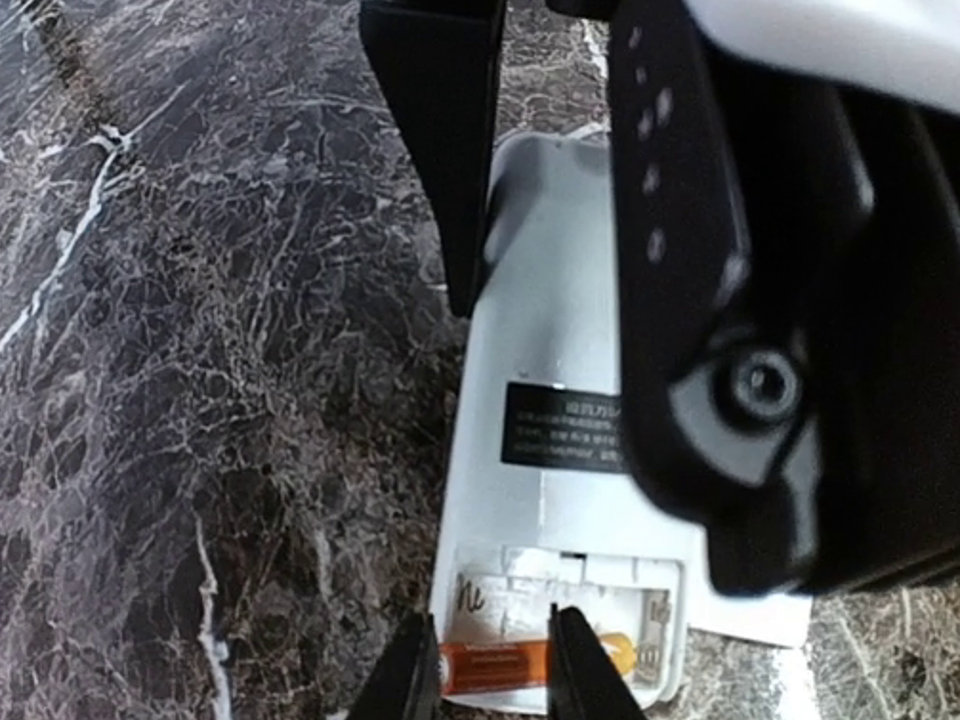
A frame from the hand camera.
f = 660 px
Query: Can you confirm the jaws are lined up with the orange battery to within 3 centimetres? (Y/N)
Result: Y
